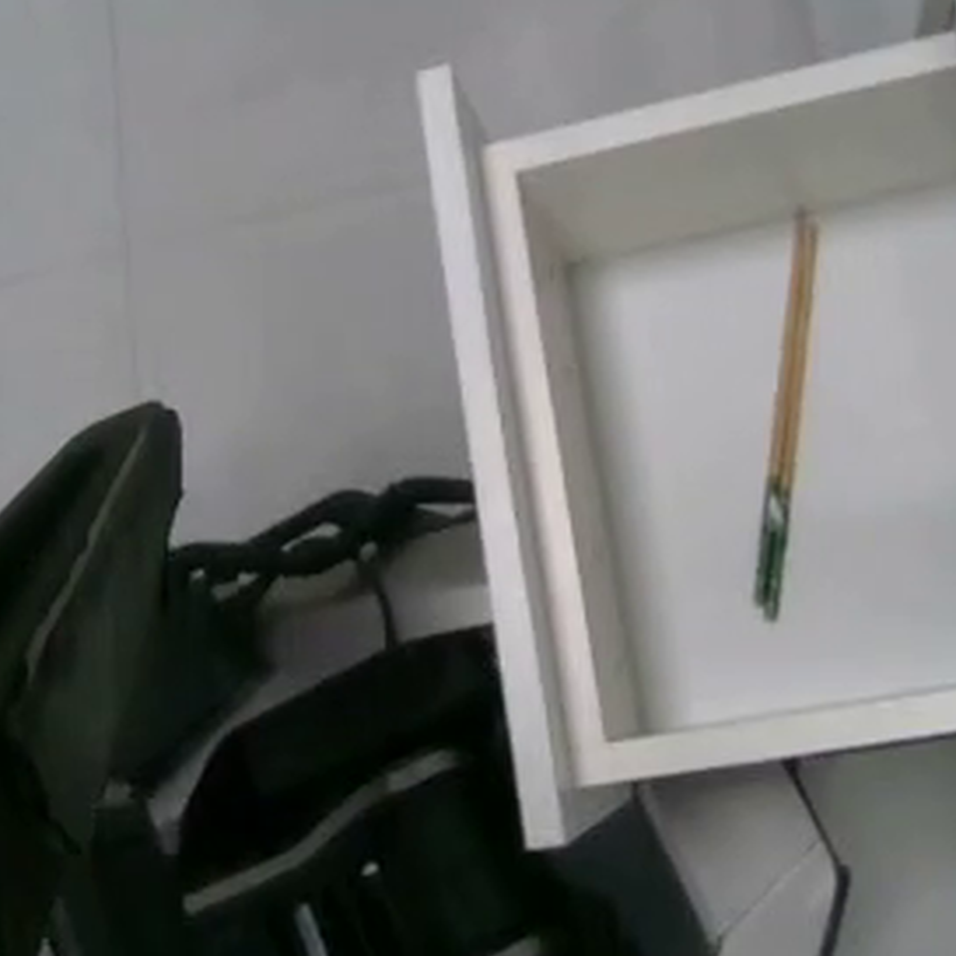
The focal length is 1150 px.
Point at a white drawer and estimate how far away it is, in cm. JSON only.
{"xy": [614, 215], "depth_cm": 66.5}
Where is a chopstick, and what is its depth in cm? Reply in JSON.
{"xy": [807, 229], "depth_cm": 69.3}
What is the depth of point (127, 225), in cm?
129.3
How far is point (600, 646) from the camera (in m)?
0.571
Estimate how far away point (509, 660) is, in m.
0.517
